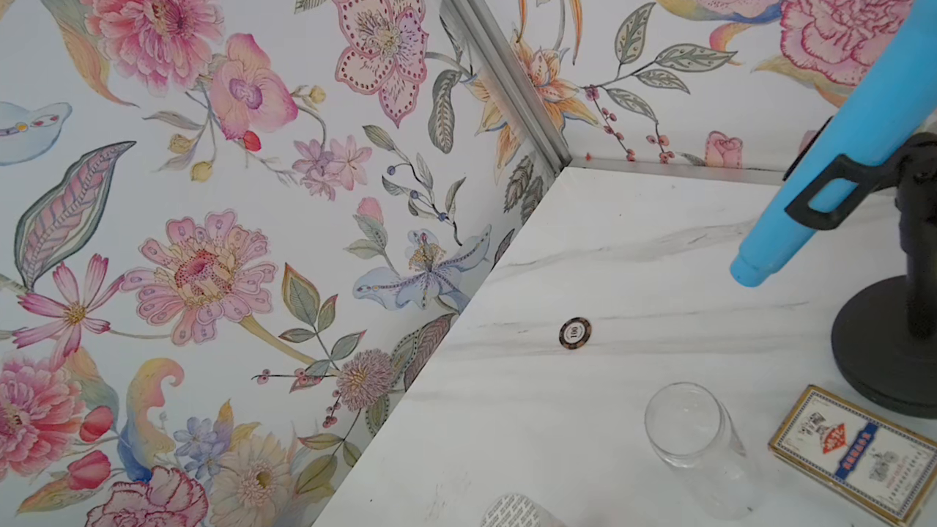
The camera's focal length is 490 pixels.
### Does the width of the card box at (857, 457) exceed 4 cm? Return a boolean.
true

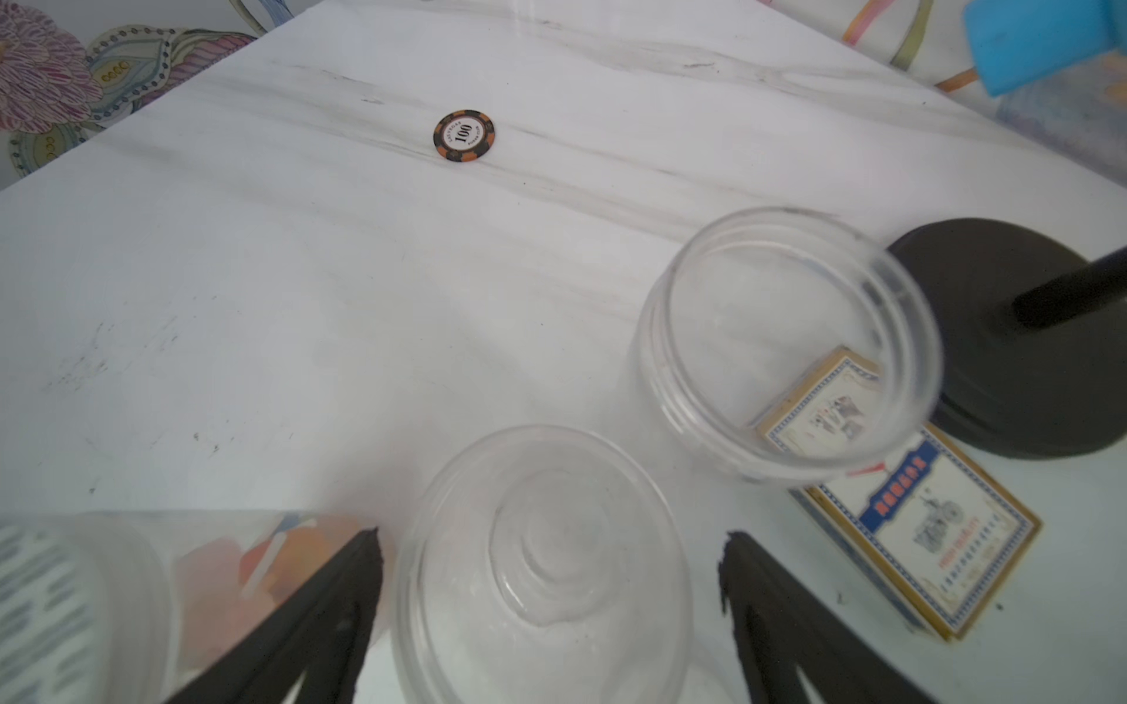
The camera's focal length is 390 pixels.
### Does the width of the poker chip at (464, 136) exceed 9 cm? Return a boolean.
false

